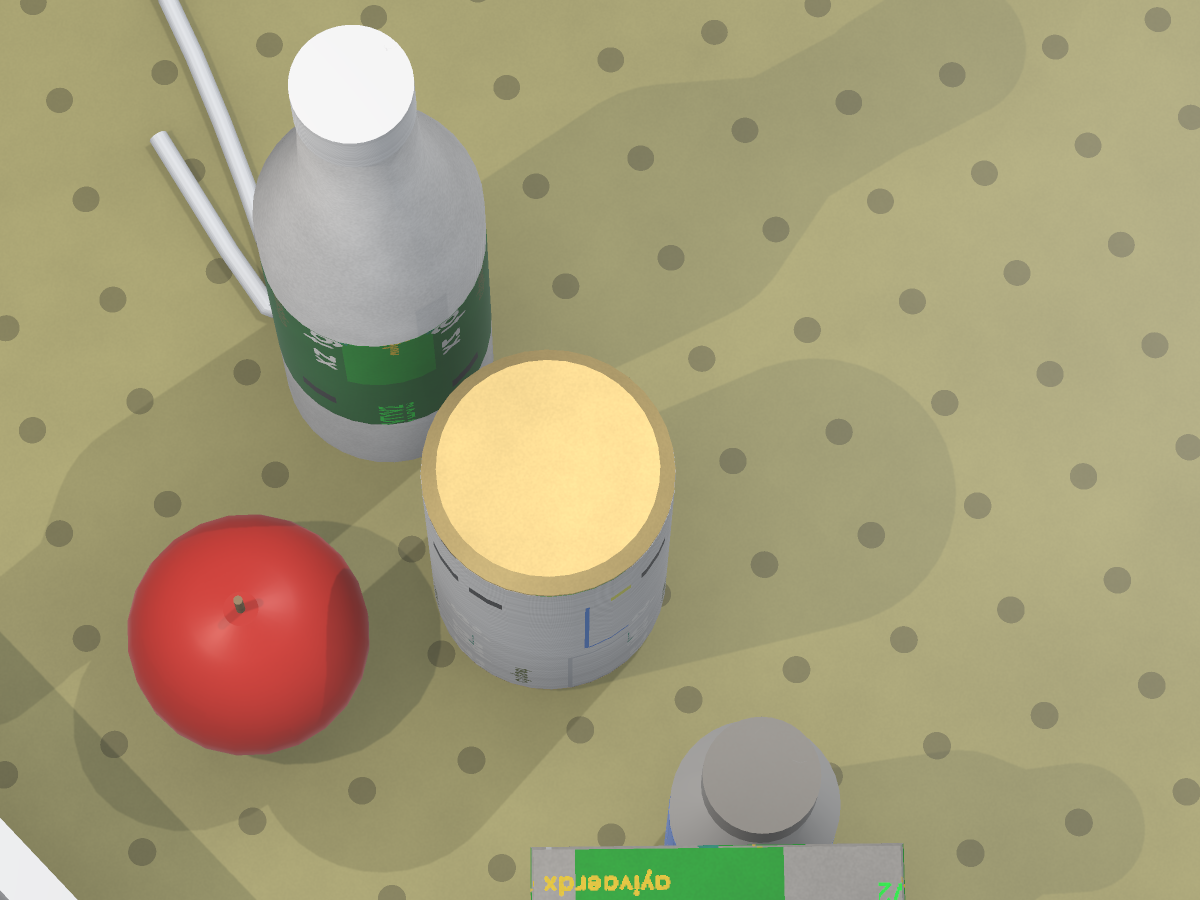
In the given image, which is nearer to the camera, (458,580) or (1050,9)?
(458,580)

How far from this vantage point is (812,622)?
121.3cm

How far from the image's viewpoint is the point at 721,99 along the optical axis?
1255 millimetres

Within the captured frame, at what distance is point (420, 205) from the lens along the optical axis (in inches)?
41.92

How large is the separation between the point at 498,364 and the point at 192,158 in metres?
0.180

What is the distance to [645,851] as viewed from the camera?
1.017 meters

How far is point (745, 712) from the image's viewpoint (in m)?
1.206

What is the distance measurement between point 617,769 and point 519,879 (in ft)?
0.137

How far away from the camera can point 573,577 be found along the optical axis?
3.581 feet

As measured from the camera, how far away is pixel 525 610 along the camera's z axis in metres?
1.112

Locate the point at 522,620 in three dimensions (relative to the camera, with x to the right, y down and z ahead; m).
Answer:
(-0.020, 0.045, 1.124)

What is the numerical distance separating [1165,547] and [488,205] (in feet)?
0.722

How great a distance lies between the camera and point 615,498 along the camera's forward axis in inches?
43.16

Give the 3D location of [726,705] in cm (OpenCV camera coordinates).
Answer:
(3.6, 7.2, 120.7)

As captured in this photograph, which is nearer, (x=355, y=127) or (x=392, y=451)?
(x=355, y=127)

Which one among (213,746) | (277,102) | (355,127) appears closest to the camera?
(355,127)

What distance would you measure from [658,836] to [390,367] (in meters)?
0.162

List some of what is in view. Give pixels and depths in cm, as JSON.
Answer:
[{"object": "bottle", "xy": [753, 789], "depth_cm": 107.3}]
